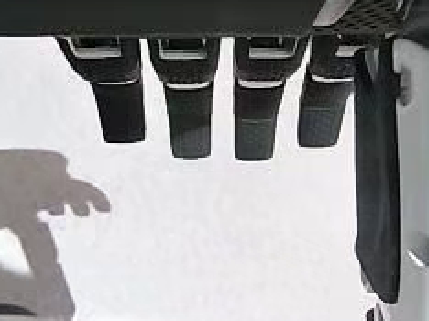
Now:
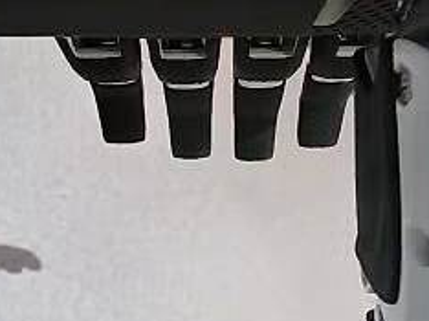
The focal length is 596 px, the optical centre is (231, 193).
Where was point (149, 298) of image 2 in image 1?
[284, 200]
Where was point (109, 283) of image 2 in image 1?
[248, 186]
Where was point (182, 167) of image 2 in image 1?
hidden
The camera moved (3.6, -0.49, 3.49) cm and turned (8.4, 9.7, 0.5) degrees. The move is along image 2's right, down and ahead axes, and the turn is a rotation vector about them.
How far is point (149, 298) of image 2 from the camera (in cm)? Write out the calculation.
Match in image 1: (284, 200)
Lens distortion: small
With the camera's turn undone = (284, 200) rotated by (-8.4, -9.7, -0.5) degrees = (183, 288)
Disparity in x = 183 - 149 = 34 px
Pixels from centre = 183 - 231 = -48 px
Depth = (focal length * move right - pixels from centre * move ahead) / disparity = (596 * 3.6 - (-48) * 3.49) / 34 = (2145.6 - (-167.52)) / 34 = 2313.12 / 34 = 68.0 cm
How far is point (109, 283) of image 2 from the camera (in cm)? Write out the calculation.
Match in image 1: (248, 186)
Lens distortion: small
With the camera's turn undone = (248, 186) rotated by (-8.4, -9.7, -0.5) degrees = (146, 275)
Disparity in x = 146 - 109 = 37 px
Pixels from centre = 146 - 231 = -85 px
Depth = (focal length * move right - pixels from centre * move ahead) / disparity = (596 * 3.6 - (-85) * 3.49) / 37 = (2145.6 - (-296.65)) / 37 = 2442.25 / 37 = 66.0 cm
